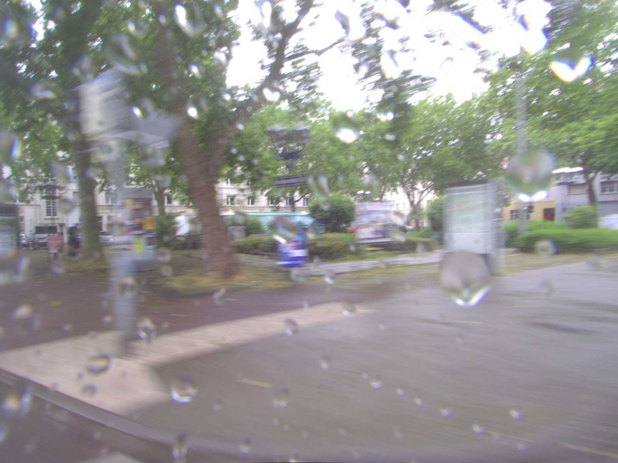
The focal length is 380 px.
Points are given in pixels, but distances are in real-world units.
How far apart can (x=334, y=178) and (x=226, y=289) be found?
1383 inches

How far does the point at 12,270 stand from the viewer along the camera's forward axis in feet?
46.9

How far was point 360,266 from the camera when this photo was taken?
1188cm

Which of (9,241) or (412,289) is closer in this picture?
(412,289)

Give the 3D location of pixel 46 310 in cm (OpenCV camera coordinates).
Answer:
(-500, 144, 704)

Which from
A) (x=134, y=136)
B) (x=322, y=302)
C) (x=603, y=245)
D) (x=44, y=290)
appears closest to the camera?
(x=134, y=136)

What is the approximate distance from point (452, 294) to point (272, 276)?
190 inches

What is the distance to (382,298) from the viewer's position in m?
7.25

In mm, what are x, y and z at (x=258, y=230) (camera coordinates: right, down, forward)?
(-3591, -38, 27161)

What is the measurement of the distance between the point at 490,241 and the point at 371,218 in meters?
3.02

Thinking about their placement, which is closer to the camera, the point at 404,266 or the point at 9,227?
the point at 404,266

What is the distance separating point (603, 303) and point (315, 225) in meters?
26.5

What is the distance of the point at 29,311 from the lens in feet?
22.8

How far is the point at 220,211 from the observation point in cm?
1045

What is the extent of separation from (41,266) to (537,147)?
43.1 meters

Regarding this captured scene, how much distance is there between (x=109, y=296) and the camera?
8.39 m

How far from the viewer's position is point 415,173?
59.9 m

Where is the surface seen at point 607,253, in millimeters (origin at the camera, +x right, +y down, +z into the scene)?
(11706, 842, 15271)

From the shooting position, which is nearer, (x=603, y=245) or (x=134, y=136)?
(x=134, y=136)

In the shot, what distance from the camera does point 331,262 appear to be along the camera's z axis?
13476mm

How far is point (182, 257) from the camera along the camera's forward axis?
18.1 m

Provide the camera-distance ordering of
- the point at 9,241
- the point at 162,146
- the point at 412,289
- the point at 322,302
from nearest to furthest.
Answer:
the point at 162,146 → the point at 322,302 → the point at 412,289 → the point at 9,241

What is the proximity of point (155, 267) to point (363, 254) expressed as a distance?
7.69m
